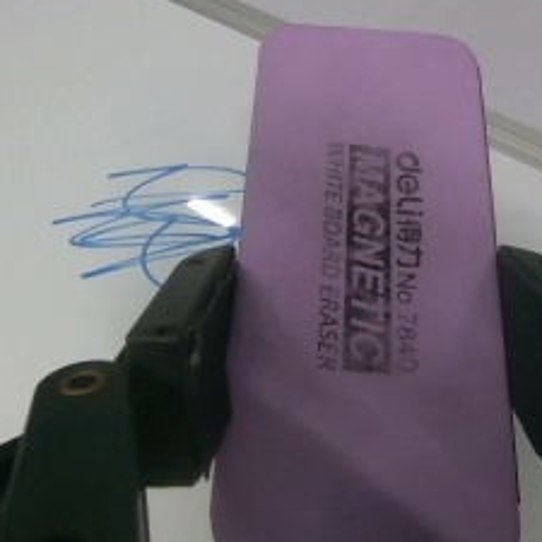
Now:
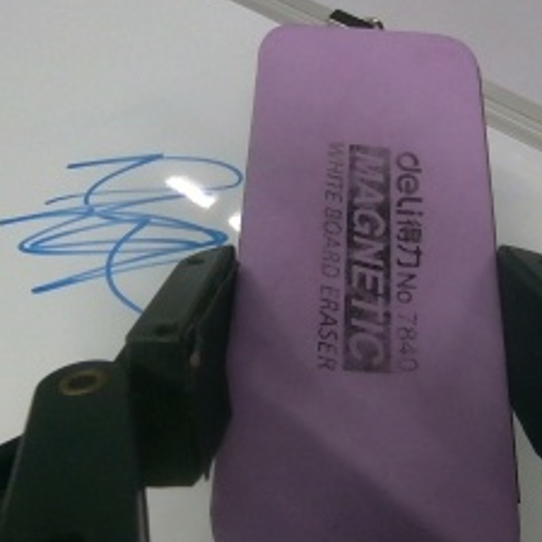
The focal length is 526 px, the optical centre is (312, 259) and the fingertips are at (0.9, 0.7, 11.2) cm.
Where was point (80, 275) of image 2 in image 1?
[122, 263]
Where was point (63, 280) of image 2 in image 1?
[108, 267]
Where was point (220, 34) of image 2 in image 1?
[232, 63]
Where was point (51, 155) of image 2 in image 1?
[93, 166]
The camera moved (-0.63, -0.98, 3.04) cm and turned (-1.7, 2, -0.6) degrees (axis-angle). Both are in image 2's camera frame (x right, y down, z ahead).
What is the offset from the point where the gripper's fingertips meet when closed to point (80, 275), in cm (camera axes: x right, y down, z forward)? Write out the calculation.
In image 1: (122, 263)
Lens distortion: small
With the camera's turn undone = (122, 263) rotated by (1.7, -2, 0.6) degrees = (101, 245)
Shift in y = 245 - 275 = -30 px
Pixels from centre = 245 - 259 = -14 px
Depth = (focal length × move down - pixels from centre × move ahead) / shift = (526 × (-0.98) - (-14) × 3.04) / (-30) = (-515.48 - (-42.56)) / (-30) = -472.92 / (-30) = 15.8 cm
Right of the camera = (x - centre x) × depth / focal length = (80 - 312) × 15.8 / 526 = -7.0 cm
Down from the camera = (y - centre y) × depth / focal length = (275 - 259) × 15.8 / 526 = 0.5 cm
Offset = (right, down, depth) - fingertips = (-7.0, 0.5, 15.8) - (0.9, 0.7, 11.2) = (-7.9, -0.2, 4.6) cm
Between the fingers? no
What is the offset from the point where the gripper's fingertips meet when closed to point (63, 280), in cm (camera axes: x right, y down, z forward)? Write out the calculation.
In image 1: (108, 267)
Lens distortion: small
With the camera's turn undone = (108, 267) rotated by (1.7, -2, 0.6) degrees = (87, 249)
Shift in y = 249 - 280 = -31 px
Pixels from centre = 249 - 259 = -10 px
Depth = (focal length × move down - pixels from centre × move ahead) / shift = (526 × (-0.98) - (-10) × 3.04) / (-31) = (-515.48 - (-30.4)) / (-31) = -485.08 / (-31) = 15.6 cm
Right of the camera = (x - centre x) × depth / focal length = (63 - 312) × 15.6 / 526 = -7.4 cm
Down from the camera = (y - centre y) × depth / focal length = (280 - 259) × 15.6 / 526 = 0.6 cm
Offset = (right, down, depth) - fingertips = (-7.4, 0.6, 15.6) - (0.9, 0.7, 11.2) = (-8.3, -0.1, 4.4) cm
Between the fingers? no
